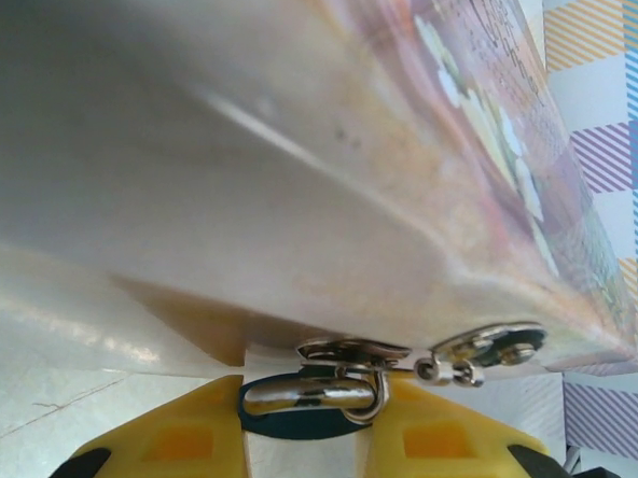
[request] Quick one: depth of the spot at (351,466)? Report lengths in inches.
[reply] 8.9 in
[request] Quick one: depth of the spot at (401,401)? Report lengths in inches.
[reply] 3.0 in
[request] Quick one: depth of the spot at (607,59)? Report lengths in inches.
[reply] 22.2 in
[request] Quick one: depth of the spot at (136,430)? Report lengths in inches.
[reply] 2.6 in
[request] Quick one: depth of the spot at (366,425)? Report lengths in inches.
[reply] 2.8 in
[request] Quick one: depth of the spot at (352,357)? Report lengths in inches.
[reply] 2.8 in
